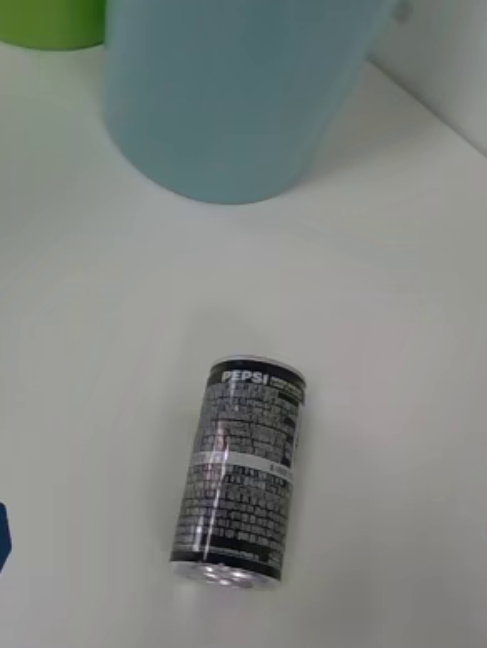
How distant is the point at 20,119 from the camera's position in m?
0.418

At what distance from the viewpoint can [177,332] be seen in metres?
0.380

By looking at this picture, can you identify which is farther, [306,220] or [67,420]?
[306,220]

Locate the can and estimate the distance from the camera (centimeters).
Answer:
(242, 465), 30.2 centimeters

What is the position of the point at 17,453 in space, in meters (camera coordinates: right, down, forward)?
(-0.114, 0.066, 0.330)

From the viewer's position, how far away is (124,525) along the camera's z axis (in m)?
0.327

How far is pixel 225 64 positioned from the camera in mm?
328

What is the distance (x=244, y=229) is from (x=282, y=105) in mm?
92

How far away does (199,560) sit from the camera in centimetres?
28.5

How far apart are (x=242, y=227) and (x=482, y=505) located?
0.223m

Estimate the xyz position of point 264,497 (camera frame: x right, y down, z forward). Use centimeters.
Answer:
(0.9, 7.9, 29.8)

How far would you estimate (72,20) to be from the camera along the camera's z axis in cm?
43.1

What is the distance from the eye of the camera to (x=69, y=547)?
316 millimetres

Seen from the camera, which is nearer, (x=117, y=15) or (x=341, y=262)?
(x=117, y=15)

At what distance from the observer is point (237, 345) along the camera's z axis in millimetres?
385

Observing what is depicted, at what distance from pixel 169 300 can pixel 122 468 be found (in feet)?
0.338

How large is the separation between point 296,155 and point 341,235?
65 mm

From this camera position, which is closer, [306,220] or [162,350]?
[162,350]
